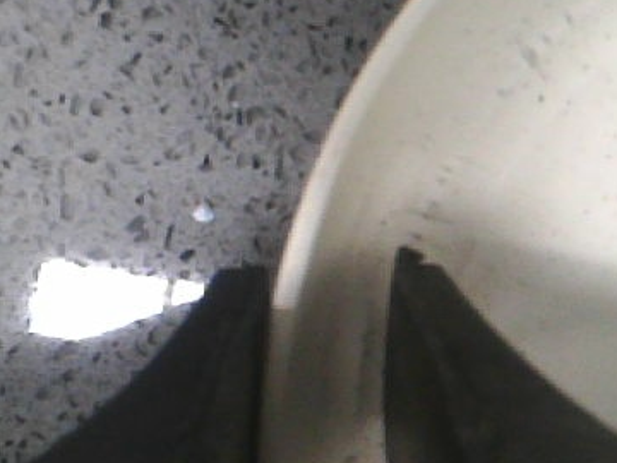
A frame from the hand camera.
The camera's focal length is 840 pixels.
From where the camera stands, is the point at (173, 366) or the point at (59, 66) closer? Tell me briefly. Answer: The point at (173, 366).
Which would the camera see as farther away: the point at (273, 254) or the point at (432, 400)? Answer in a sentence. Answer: The point at (273, 254) lies farther out.
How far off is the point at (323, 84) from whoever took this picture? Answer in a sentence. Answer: I'd estimate 13.3 cm.
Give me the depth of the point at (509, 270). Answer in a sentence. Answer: It's roughly 13.0 cm from the lens.
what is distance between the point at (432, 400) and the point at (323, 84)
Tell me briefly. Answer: Approximately 5.6 cm.
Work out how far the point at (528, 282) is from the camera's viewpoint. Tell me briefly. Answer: Approximately 13.0 cm.
